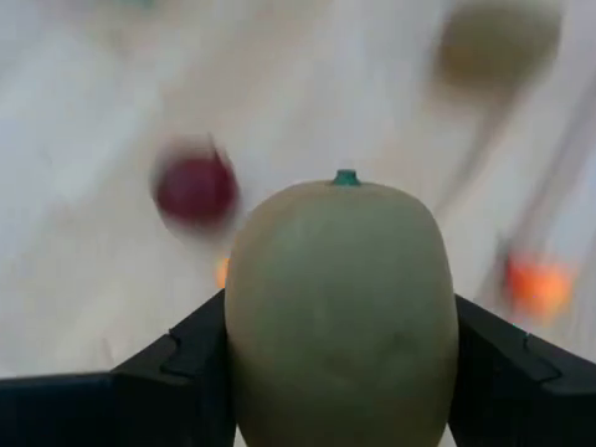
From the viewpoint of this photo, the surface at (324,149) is 0.267 m away.
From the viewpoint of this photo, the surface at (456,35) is 0.263 m away.
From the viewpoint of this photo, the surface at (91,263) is 0.241 m away.
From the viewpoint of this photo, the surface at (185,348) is 0.070 m away.
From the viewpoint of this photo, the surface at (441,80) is 0.285 m away.
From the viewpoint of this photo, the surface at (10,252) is 0.241 m away.
